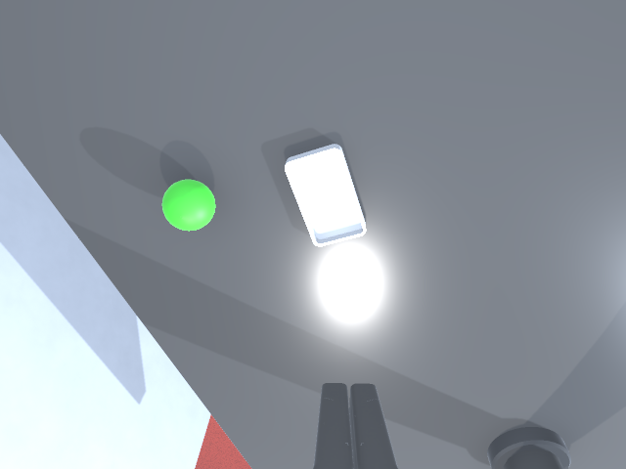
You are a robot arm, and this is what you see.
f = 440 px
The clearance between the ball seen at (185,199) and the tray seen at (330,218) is 0.064 m.
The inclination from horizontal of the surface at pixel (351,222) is 0 degrees.
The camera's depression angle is 60 degrees.
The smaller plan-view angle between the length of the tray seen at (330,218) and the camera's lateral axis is 71 degrees.
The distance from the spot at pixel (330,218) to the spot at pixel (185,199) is 0.123 m.
